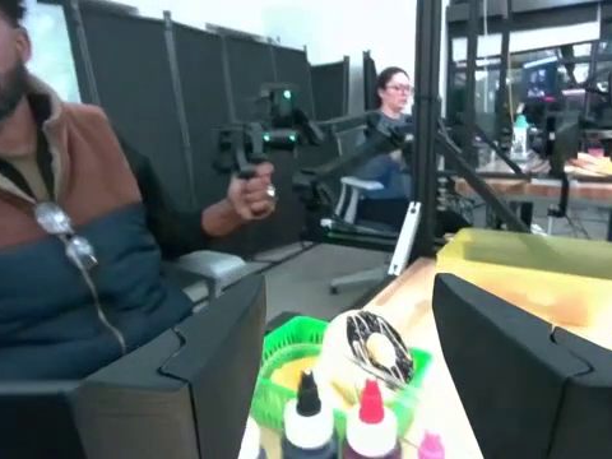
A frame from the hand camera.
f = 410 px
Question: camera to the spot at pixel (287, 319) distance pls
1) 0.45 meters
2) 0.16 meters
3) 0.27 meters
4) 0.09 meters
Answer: 1

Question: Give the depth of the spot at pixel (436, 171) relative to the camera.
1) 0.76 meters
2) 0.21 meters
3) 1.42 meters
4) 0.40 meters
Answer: 1

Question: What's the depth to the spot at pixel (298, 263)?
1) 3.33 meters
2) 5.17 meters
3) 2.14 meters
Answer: 1

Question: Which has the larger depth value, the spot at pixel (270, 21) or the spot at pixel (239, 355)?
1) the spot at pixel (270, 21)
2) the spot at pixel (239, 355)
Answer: 1

